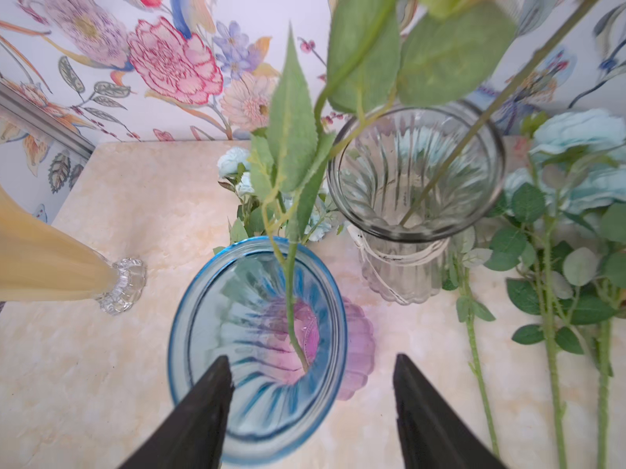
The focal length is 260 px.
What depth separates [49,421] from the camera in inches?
16.08

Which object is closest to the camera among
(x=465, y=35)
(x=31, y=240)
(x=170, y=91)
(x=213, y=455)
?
(x=213, y=455)

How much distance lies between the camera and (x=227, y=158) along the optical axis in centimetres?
40.8

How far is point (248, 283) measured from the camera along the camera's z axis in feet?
0.532

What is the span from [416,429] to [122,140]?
29.41 inches

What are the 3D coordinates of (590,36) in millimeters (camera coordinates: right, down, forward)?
(274, -182, 254)

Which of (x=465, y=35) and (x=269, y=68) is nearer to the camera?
(x=465, y=35)

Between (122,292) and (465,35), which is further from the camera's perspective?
(122,292)

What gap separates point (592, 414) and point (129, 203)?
72.9 centimetres

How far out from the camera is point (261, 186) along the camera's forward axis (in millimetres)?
136

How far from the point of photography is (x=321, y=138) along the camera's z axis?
10.8cm

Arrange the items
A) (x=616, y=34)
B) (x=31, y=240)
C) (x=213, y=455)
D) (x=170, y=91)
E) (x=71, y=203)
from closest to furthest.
1. (x=213, y=455)
2. (x=616, y=34)
3. (x=31, y=240)
4. (x=170, y=91)
5. (x=71, y=203)

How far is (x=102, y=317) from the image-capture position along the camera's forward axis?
45.1 centimetres

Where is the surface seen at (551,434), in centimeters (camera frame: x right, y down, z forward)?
(22.5, 17.5, 25.5)

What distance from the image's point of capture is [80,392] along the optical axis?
0.412 metres

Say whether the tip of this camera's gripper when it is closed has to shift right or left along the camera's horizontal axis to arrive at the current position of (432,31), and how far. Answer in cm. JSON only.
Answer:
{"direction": "right", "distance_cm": 5.2}

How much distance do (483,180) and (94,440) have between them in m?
0.551

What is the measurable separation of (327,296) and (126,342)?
0.433 meters

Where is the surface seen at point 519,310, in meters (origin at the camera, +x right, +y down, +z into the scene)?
(0.227, 0.077, 0.294)

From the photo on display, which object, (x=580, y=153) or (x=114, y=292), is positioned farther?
(x=114, y=292)

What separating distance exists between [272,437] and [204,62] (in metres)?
0.418

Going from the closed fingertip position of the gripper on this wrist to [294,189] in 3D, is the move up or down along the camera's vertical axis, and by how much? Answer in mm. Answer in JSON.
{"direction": "up", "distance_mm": 67}

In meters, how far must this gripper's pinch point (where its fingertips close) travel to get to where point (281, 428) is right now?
0.051

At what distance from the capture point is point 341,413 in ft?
1.010

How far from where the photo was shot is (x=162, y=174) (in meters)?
0.537

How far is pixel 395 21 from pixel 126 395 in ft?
1.685

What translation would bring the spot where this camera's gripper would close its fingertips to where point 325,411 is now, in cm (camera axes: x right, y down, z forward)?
(0.6, 2.9, 2.7)
